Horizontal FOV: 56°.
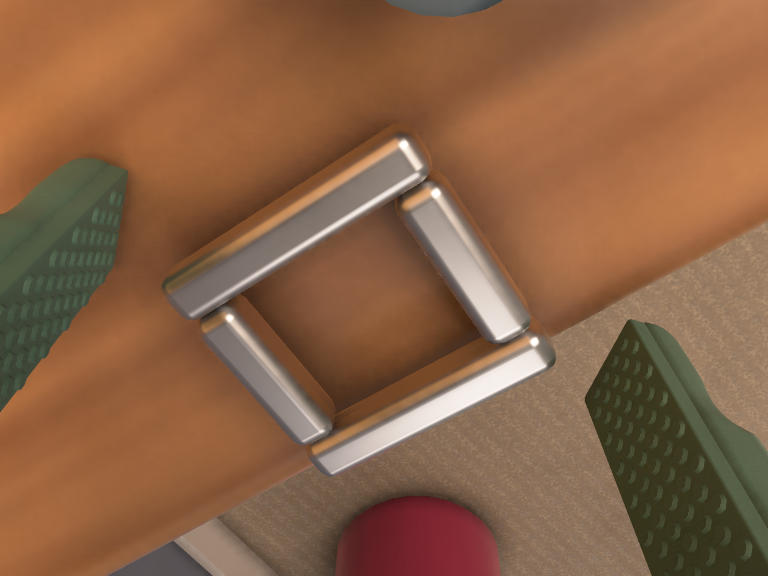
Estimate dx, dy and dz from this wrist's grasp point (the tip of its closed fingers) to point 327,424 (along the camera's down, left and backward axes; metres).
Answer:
(0.026, 0.009, 0.002)

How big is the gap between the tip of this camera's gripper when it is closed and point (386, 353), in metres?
0.01

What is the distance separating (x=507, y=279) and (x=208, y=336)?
56 mm

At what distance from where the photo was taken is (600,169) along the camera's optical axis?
5.21 inches

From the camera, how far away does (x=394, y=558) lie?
116.1 cm

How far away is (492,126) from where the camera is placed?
129mm

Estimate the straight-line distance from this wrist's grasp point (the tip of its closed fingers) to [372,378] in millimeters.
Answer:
21

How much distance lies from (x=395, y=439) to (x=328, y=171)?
0.06 meters

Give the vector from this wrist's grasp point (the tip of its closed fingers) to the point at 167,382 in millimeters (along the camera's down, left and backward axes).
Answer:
(20, 45, -11)

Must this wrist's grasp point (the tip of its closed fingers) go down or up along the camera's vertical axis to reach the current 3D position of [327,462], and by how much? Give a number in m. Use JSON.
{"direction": "down", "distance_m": 0.035}

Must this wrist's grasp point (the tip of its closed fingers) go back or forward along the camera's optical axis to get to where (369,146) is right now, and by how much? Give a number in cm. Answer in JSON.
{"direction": "back", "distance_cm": 2.7}

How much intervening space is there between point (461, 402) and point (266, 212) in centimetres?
5.2

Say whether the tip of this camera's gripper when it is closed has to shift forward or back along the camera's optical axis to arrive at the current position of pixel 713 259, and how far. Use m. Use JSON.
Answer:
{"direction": "forward", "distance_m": 0.912}

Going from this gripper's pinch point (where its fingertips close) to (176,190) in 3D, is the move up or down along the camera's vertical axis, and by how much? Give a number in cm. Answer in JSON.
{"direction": "up", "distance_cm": 1.9}

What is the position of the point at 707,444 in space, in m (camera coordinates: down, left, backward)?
(0.025, -0.051, -0.113)

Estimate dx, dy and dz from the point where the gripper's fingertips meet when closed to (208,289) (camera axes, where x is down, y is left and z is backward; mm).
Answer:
(-1, 30, 17)

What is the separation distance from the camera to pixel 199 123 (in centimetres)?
13.0

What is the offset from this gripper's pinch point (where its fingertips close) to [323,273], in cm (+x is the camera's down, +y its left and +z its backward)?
(-0.4, 1.0, 0.2)

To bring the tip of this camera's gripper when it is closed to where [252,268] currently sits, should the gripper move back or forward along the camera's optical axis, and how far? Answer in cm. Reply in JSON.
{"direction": "back", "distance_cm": 1.9}

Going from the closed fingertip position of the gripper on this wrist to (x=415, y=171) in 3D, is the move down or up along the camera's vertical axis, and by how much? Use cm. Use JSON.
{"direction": "up", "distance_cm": 2.0}
